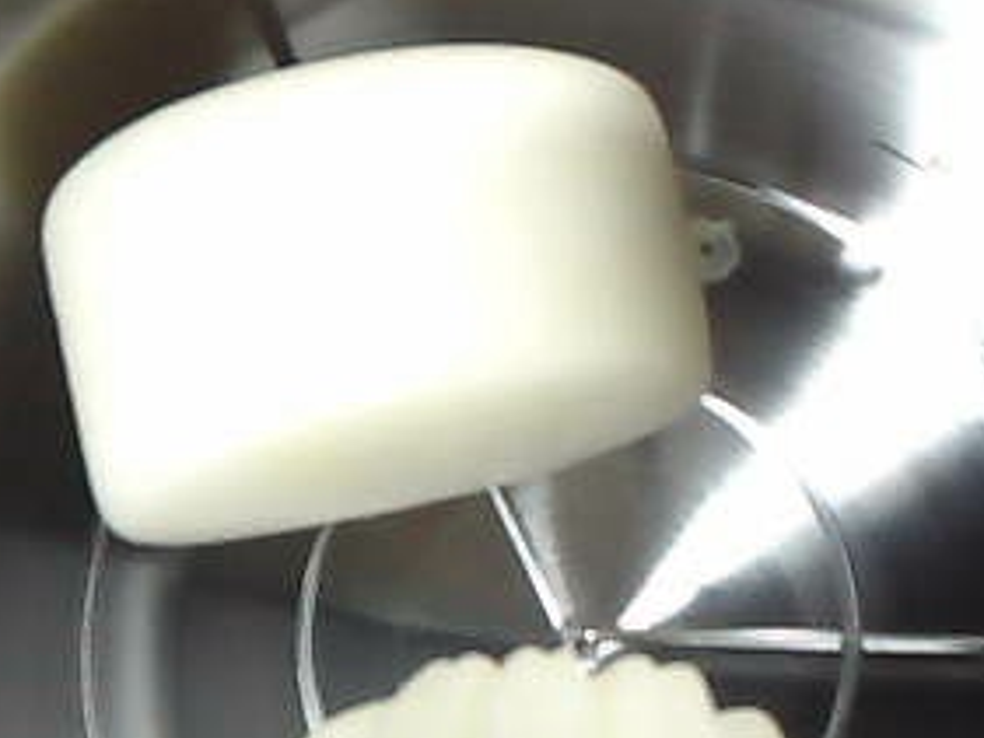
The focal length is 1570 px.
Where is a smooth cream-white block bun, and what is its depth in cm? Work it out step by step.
Pixel: (369, 281)
Edges: (64, 343), (686, 219)
Span in the image = √((686 − 64)² + (343 − 219)²) = 634 px
True span ≈ 5.8 cm
Distance = focal length × true span / span in the image = 1570 × 5.8 / 634 = 14.4 cm
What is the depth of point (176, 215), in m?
0.136
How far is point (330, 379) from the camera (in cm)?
13.4
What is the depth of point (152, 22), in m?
0.142
